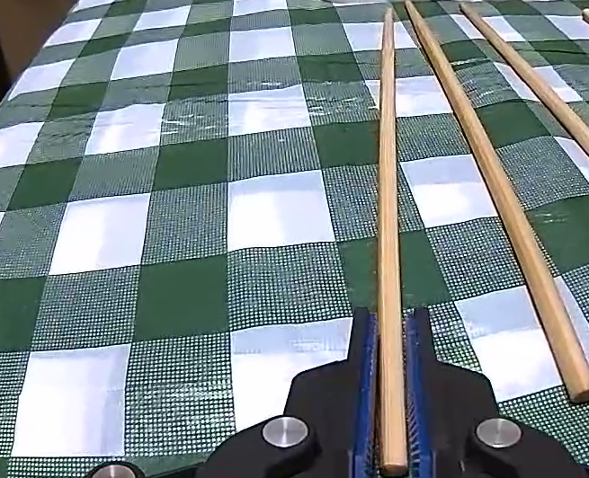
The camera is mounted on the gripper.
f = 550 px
measured depth of the green checked tablecloth at (x=176, y=231): 7 inches
line length the spot at (x=321, y=339) to the green checked tablecloth at (x=176, y=231): 2 inches
the spot at (x=341, y=385)/the spot at (x=75, y=377) closer to camera: The spot at (x=341, y=385)
3D distance between the spot at (x=75, y=377) and the spot at (x=370, y=68): 7 inches
estimated depth of the spot at (x=254, y=215): 7 inches
